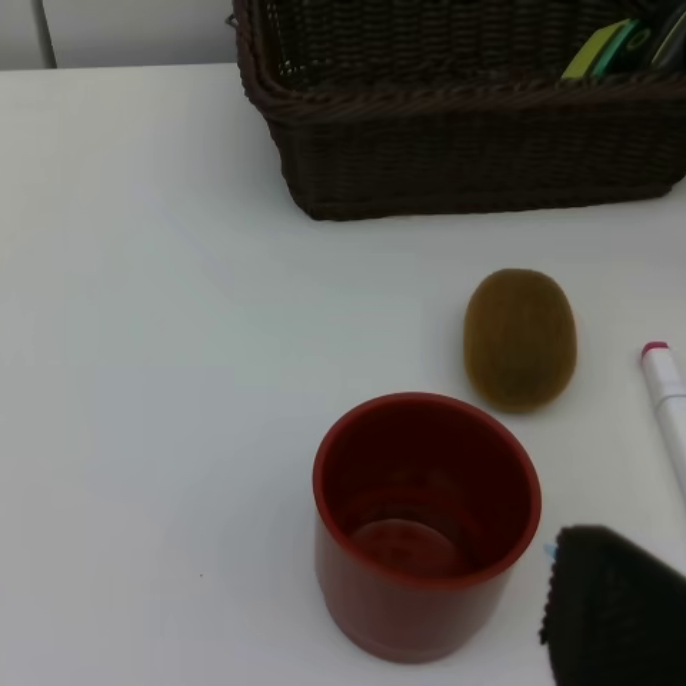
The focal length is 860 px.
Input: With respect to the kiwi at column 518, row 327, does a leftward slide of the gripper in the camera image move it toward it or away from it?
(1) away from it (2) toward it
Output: 1
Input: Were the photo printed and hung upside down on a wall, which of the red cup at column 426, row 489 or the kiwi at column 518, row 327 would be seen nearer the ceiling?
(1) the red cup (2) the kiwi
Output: 1
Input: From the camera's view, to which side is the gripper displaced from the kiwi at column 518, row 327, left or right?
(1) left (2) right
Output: 1
